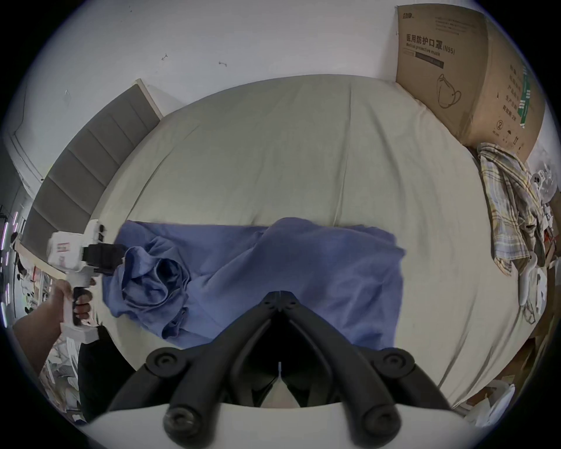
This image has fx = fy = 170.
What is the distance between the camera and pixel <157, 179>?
36.1 cm.

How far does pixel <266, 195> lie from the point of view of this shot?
25.4 cm.

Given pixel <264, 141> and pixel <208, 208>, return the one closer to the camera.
Pixel <208, 208>.

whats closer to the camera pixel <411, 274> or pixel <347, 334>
Pixel <347, 334>.

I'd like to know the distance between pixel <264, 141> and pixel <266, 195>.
15.2 cm.

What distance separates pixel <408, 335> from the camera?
12.6 cm.

